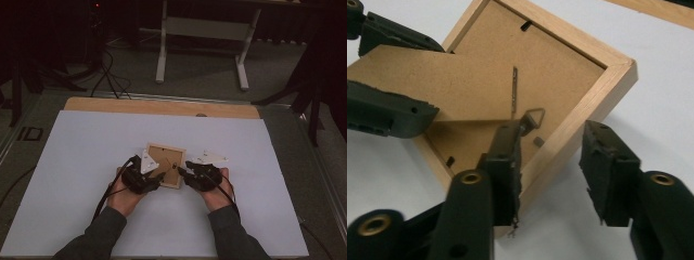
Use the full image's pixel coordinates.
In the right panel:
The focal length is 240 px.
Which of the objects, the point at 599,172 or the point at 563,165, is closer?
the point at 599,172

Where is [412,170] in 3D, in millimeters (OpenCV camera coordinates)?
(-80, 30, 180)

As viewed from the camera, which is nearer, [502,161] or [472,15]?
[502,161]

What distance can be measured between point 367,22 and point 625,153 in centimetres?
12.9

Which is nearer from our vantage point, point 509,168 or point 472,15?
point 509,168

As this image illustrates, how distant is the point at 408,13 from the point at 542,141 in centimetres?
30.0

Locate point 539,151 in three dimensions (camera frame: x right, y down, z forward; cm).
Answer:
(1.0, 1.1, 12.2)

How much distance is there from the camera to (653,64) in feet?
0.79

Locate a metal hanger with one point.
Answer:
(530, 119)

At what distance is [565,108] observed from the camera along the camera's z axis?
12.6 centimetres

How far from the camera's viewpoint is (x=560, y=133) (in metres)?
0.12

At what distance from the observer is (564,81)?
12.8 centimetres

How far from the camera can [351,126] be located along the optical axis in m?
0.10

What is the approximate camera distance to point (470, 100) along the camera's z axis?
5.16 inches

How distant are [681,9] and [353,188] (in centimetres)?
44.9

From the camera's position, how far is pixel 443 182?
0.14 m

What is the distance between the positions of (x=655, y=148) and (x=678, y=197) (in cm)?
13.8

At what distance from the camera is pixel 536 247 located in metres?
0.14
